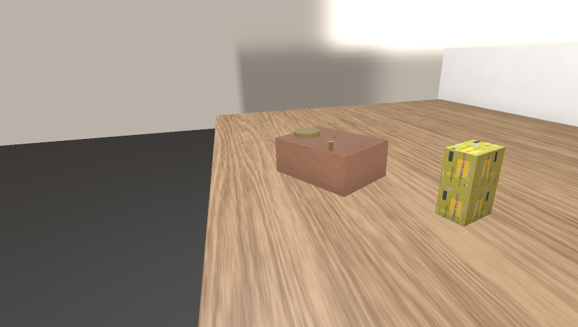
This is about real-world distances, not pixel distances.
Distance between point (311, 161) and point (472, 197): 25.7 cm
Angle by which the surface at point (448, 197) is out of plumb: 0 deg
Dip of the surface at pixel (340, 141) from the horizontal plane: 0 deg
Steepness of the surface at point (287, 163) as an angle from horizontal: 90 deg
